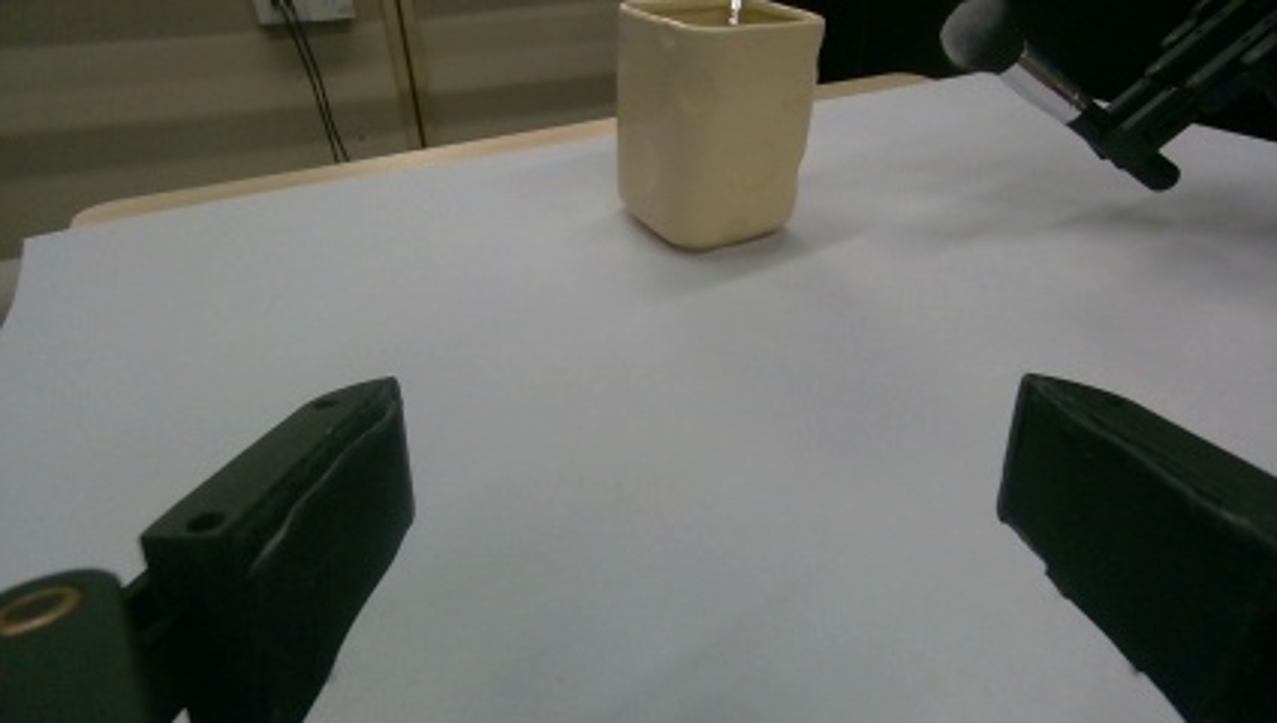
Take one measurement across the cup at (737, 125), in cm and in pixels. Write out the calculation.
Actual span ~ 9.6 cm
Opposite edges: (618, 125), (808, 125)
Span in the image = 808 - 618 = 190 px
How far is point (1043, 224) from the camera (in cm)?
38.4
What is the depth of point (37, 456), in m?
0.219
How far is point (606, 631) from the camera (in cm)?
17.1
